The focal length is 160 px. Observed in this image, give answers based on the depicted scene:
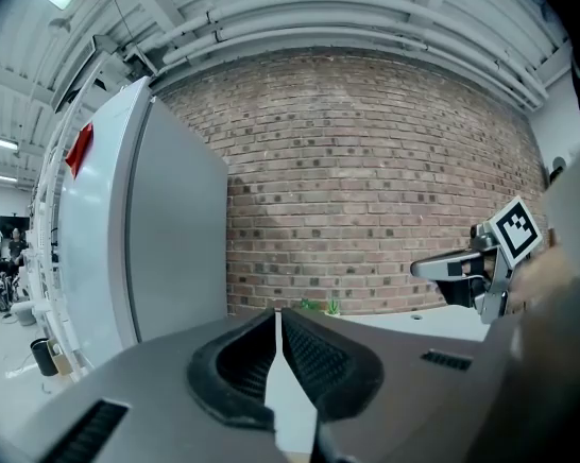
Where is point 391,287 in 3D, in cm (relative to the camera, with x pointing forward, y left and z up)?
(70.3, -50.1, -27.0)

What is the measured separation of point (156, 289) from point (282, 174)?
69.2cm

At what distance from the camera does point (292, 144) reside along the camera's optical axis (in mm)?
766

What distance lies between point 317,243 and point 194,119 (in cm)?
110.8

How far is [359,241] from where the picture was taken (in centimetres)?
72.5

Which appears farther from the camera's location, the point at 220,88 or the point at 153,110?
the point at 220,88

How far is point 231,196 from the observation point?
788mm

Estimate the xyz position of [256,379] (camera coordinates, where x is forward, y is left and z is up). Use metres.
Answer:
(0.074, 0.018, -0.089)

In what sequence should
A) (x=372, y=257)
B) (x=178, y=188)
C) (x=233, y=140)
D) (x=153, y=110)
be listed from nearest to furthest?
1. (x=153, y=110)
2. (x=178, y=188)
3. (x=372, y=257)
4. (x=233, y=140)

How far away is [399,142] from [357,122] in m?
0.251

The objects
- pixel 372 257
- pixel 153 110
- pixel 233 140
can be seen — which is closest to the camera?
pixel 153 110

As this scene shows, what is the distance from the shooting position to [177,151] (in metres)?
0.376

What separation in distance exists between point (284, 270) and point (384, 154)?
772mm

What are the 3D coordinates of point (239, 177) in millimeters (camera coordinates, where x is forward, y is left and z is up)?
(787, 260, 283)

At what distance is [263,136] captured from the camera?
781mm

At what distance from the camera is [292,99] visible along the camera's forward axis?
30.48 inches

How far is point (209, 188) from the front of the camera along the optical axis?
1.874ft

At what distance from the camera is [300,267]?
0.747 meters

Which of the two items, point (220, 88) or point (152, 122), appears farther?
point (220, 88)

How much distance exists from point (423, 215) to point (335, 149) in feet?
1.827

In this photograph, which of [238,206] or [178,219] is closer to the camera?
[178,219]

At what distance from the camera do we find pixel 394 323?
0.595 meters

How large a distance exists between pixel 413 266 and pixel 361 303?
601mm
